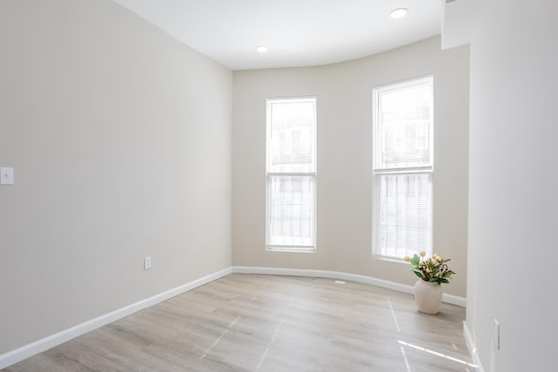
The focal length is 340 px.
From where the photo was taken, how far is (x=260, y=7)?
10.2 feet

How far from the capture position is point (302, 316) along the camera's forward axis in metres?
3.09

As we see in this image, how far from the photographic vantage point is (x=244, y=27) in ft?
11.5

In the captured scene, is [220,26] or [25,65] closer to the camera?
[25,65]

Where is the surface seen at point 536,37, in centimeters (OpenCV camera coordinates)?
(95, -55, 130)

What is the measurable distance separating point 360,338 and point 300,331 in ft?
1.52

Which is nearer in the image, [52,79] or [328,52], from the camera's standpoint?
[52,79]

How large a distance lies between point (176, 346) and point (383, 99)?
11.4 ft

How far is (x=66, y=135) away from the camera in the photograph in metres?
2.56

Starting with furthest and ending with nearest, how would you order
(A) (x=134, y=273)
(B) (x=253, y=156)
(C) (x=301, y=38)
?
(B) (x=253, y=156), (C) (x=301, y=38), (A) (x=134, y=273)

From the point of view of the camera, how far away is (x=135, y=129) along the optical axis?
3200mm

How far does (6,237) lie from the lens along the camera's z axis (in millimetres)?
2174

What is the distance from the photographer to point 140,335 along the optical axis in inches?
104

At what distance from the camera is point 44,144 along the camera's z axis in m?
2.40

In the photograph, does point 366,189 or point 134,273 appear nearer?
point 134,273

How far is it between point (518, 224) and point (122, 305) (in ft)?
9.99

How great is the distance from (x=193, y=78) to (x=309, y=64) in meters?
1.54

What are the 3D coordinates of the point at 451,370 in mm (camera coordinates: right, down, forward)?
(1095, 1174, 2171)

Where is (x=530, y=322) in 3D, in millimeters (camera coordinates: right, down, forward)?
(948, 518, 1301)

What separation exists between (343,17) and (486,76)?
5.40ft

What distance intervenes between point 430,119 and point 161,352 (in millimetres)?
3409

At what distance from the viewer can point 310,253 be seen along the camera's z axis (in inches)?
181

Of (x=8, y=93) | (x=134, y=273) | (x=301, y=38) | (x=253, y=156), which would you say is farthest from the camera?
(x=253, y=156)
